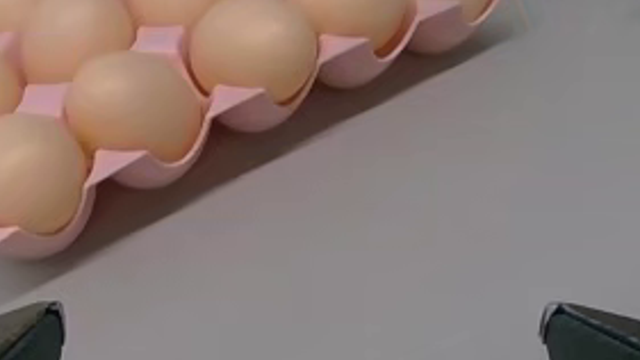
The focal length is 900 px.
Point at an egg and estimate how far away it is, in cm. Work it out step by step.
Location: (135, 99)
Edge pixels: (67, 94), (202, 114)
Span in pixels = √((202 − 67)² + (114 − 94)²) = 136 px
Physical span ≈ 4.3 cm
Distance = focal length × physical span ÷ span in pixels = 900 × 4.3 ÷ 136 = 28.5 cm
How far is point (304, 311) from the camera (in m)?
0.262
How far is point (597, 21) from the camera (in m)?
0.350
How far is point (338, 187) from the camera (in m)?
0.300
